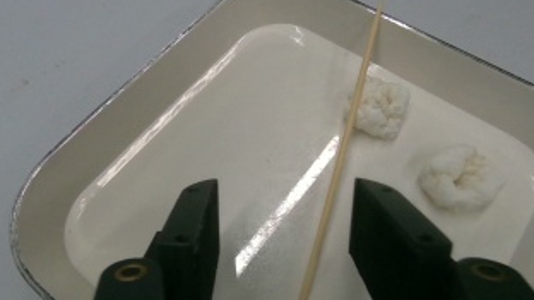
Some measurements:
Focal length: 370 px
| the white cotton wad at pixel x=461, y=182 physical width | 0.022 m |
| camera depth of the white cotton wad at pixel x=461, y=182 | 0.123 m |
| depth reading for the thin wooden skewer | 0.121 m |
